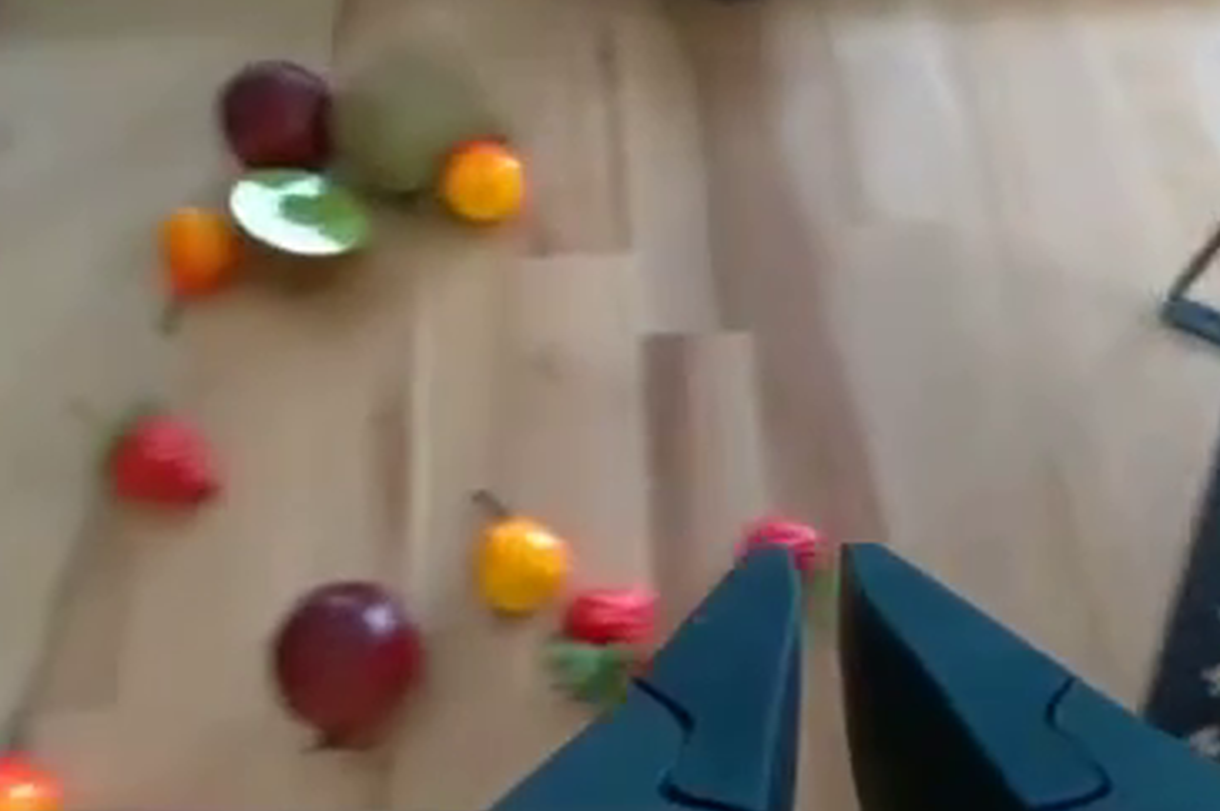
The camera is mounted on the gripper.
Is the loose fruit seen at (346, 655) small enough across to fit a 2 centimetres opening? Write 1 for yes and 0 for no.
0

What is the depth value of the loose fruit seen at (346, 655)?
0.334 metres from the camera.

